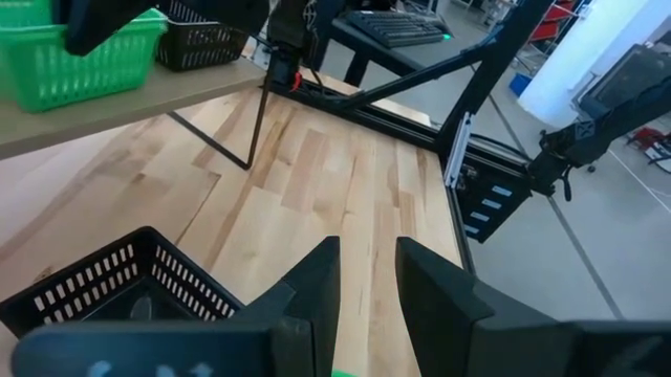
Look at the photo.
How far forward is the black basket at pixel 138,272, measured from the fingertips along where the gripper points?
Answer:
Around 0.174 m.
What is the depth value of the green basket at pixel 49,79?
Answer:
Around 0.223 m.
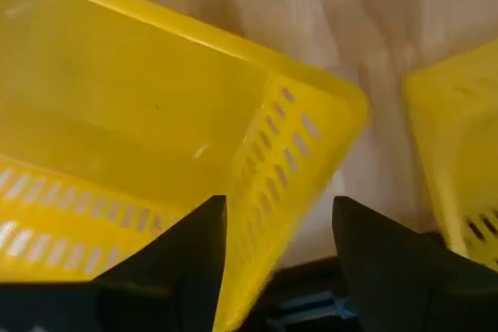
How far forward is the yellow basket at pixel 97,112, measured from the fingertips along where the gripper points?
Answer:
Around 0.060 m.
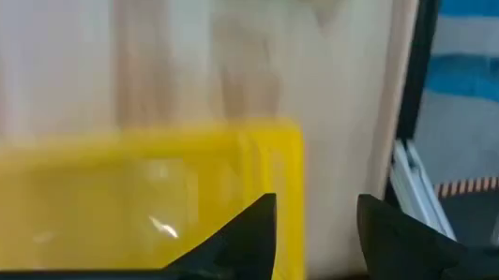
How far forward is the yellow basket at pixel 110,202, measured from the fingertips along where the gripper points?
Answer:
Around 0.058 m.
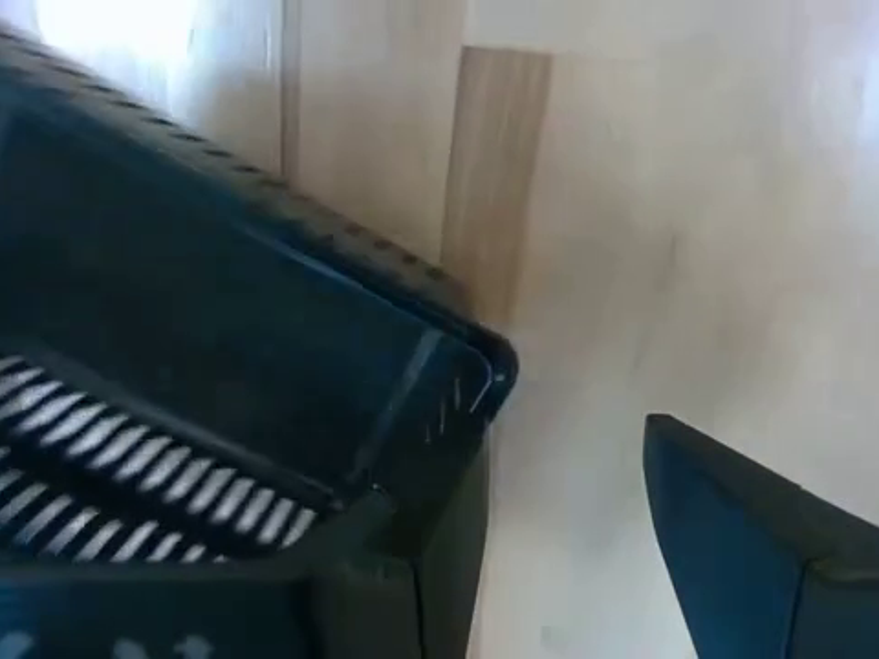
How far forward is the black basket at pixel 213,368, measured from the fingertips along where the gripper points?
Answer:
Around 0.068 m.
